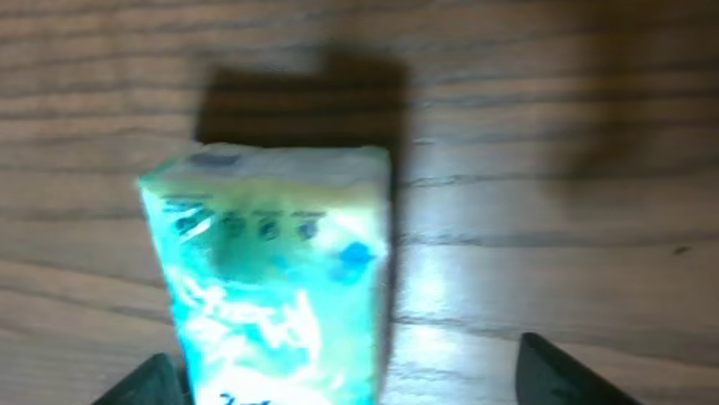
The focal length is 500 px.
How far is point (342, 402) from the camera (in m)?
0.111
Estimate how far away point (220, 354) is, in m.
0.109
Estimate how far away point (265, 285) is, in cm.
10.0
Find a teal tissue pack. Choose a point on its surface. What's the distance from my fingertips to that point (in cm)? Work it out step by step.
Where the fingertips would meet: at (331, 387), depth ≈ 9.5 cm
Teal tissue pack: at (266, 214), depth ≈ 9.6 cm
Forward = object depth - fingertip depth = 9.6 - 9.5 = 0.1 cm
Right of the fingertips ≈ -1.2 cm
Down from the fingertips ≈ -3.3 cm
Distance = √(forward² + right² + down²) = √(0.1² + (-1.2)² + (-3.3)²) = 3.5 cm
